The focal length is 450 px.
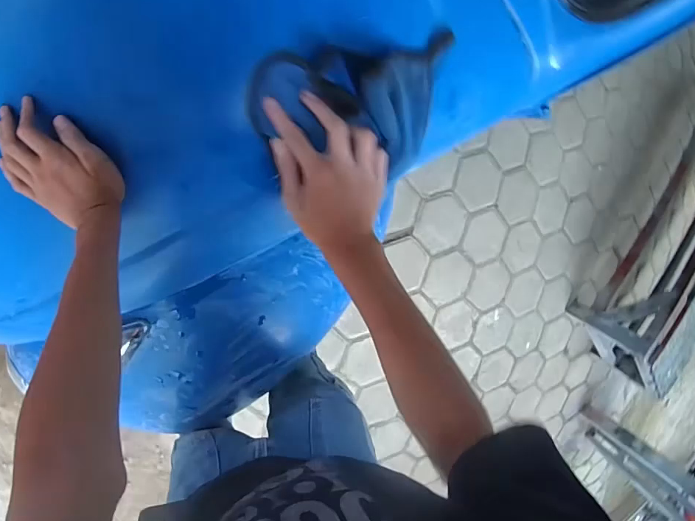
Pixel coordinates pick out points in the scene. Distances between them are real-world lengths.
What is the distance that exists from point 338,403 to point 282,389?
0.163m

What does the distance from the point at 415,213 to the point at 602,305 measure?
117.9 centimetres

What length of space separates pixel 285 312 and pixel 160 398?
0.252 m

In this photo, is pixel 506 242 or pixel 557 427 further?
pixel 557 427

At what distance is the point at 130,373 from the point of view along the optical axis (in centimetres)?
62.0

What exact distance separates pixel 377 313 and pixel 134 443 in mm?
1414

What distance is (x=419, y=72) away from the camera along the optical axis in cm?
43.9

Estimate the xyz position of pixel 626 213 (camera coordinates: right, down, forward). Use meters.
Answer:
(1.383, -0.211, 1.907)

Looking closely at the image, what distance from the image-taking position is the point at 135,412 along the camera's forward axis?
2.210ft

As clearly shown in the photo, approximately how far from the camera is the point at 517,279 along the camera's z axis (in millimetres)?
1729

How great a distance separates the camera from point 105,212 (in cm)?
37.3

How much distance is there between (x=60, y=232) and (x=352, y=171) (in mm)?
344

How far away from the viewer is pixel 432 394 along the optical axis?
0.409 metres

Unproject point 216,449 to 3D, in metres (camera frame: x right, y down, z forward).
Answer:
(-0.193, 0.296, 0.638)

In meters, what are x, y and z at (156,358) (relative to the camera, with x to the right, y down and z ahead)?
(-0.283, 0.151, 0.627)

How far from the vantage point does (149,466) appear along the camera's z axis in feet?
4.576

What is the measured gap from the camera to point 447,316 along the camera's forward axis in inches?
65.15

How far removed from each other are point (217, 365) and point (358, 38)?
0.507m

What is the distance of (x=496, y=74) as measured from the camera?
0.484 m

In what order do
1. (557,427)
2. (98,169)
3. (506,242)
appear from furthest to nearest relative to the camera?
(557,427)
(506,242)
(98,169)

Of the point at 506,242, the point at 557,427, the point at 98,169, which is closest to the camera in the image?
the point at 98,169
